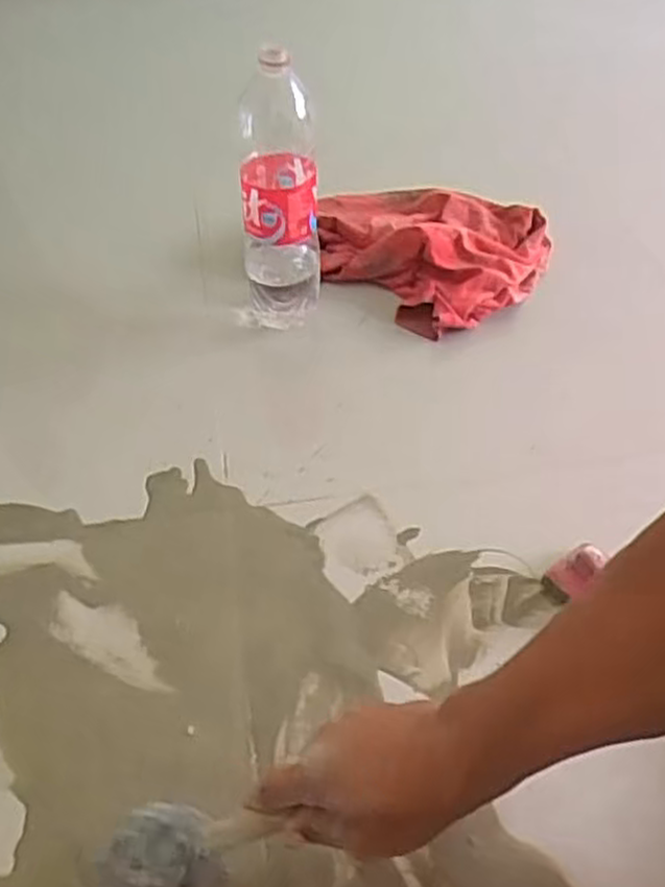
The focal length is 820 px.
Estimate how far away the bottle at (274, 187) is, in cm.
89.2
